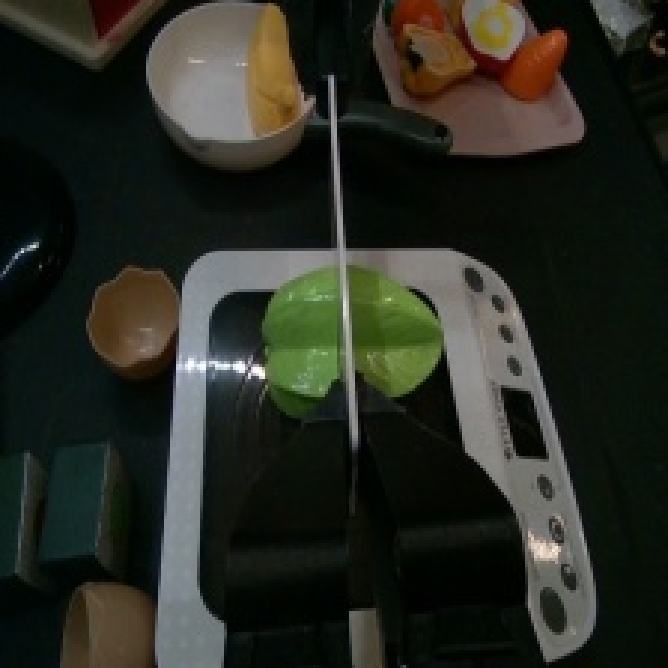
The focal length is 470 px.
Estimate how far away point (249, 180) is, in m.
0.278
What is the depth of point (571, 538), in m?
0.189
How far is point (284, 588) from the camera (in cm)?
7.0
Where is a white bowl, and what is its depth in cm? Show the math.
Position in the image: (198, 64)
Edges: (184, 12), (265, 165)
Size in pixels = √((265 - 184)² + (165 - 12)²) = 173 px
Real size ≈ 10.4 cm
Depth = focal length · real size / size in pixels = 470 · 10.4 / 173 = 28.3 cm
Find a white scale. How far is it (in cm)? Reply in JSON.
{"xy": [490, 353], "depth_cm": 21.7}
